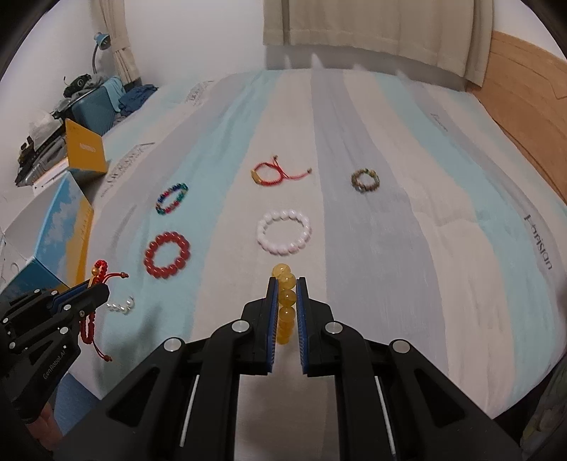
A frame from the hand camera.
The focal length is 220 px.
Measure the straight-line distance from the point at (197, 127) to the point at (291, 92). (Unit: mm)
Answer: Roughly 376 mm.
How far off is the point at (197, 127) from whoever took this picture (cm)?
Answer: Roughly 56.2 cm.
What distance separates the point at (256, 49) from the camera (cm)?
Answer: Roughly 84.5 cm.
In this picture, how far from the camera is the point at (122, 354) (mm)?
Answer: Roughly 179 mm.
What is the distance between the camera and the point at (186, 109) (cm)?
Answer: Roughly 71.4 cm.
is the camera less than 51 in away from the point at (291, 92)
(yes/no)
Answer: Yes.
